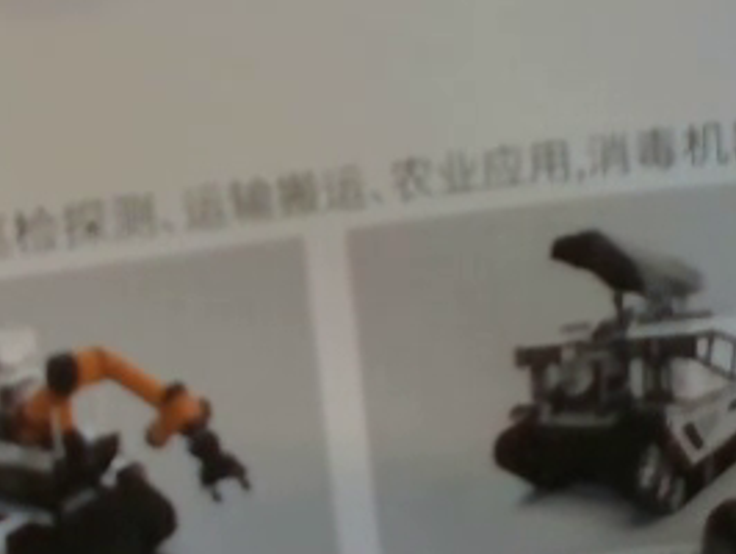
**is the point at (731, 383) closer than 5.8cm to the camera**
No

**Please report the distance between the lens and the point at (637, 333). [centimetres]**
11.6cm

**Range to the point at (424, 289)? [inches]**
4.4in

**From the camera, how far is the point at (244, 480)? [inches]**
4.3in

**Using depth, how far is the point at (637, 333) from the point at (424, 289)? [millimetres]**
15mm

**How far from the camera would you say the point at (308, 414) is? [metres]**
0.110m

